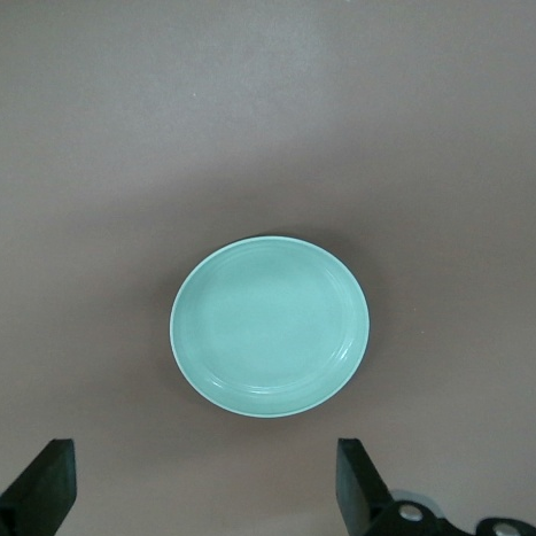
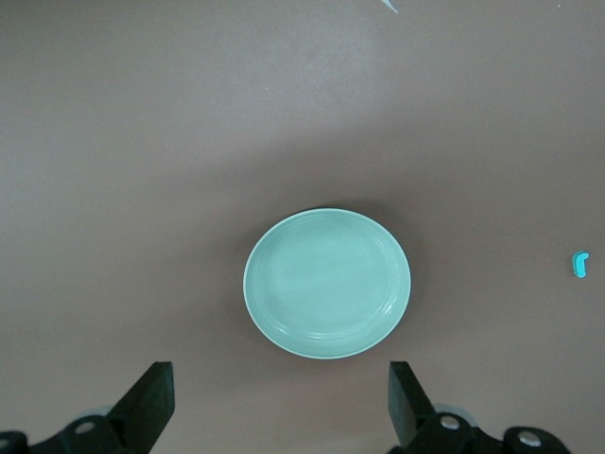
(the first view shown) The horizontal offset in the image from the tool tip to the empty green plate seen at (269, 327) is 2 inches right.
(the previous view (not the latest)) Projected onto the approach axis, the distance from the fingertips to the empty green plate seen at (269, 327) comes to 12 inches.
